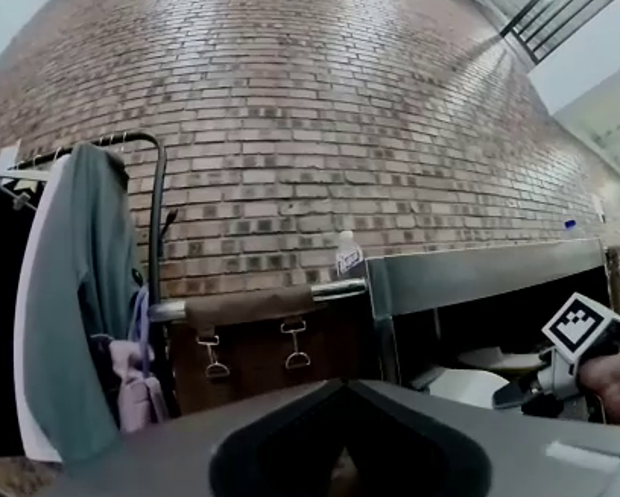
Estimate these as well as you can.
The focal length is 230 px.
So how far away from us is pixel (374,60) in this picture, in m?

I'd estimate 1.079 m.

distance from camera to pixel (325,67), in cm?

Depth: 99.4 cm.

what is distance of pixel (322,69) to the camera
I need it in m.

Estimated at 0.987 m.

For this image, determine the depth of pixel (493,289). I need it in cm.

Estimated at 27.5 cm.

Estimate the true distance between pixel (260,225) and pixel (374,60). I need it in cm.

116.1 cm or so.

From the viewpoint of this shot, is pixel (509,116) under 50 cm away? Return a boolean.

false

